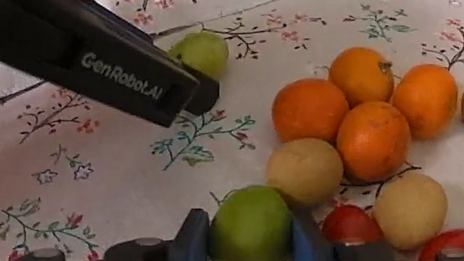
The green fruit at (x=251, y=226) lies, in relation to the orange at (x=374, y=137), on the left side of it in the image.
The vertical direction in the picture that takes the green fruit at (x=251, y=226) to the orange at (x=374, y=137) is up.
